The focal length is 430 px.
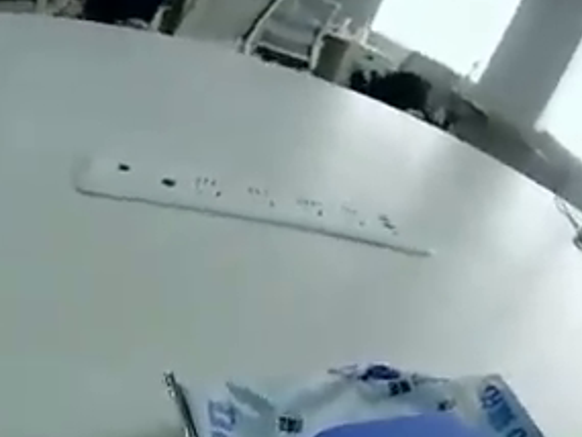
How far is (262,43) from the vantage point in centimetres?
296.4

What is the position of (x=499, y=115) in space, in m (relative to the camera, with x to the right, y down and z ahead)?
(1.428, -0.749, 2.673)

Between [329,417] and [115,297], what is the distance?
4.52 inches

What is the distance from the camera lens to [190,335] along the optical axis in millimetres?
193

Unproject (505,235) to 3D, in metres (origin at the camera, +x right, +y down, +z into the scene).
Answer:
(0.304, 0.013, 0.559)

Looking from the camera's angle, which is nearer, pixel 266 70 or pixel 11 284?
pixel 11 284

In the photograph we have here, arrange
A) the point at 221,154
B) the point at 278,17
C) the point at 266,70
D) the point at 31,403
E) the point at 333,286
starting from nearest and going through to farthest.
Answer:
1. the point at 31,403
2. the point at 333,286
3. the point at 221,154
4. the point at 266,70
5. the point at 278,17

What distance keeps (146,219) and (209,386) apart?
134 millimetres

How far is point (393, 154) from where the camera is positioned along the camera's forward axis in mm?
610

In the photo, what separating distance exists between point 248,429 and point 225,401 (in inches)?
0.55

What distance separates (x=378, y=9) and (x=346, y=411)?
4557mm

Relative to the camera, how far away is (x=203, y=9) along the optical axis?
1.75 m

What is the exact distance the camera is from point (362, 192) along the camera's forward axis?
429mm

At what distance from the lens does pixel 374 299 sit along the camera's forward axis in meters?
0.28

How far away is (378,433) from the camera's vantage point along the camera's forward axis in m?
0.17

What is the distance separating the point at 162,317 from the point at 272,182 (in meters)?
0.19

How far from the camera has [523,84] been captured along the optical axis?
2.54 metres

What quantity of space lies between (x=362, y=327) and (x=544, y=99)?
9.183ft

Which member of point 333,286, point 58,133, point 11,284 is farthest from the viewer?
point 58,133

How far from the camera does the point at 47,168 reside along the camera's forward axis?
257 millimetres

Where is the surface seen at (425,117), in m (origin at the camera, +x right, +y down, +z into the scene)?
(0.834, -0.640, 2.540)

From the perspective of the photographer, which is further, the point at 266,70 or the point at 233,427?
the point at 266,70

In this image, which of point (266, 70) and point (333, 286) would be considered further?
point (266, 70)
